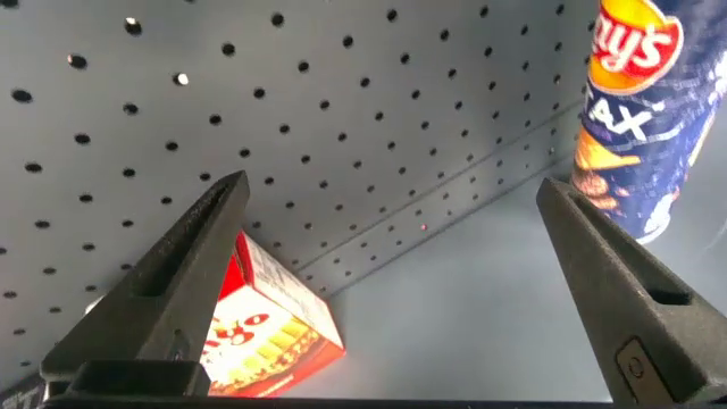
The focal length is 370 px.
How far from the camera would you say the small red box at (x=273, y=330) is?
22.0 cm

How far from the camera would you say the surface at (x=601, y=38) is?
16.8 cm

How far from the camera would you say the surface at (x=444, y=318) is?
28.1 cm

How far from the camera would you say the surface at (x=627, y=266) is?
9.0 cm

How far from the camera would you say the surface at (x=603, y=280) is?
9.2 cm

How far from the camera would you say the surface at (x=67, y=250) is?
19.5 cm

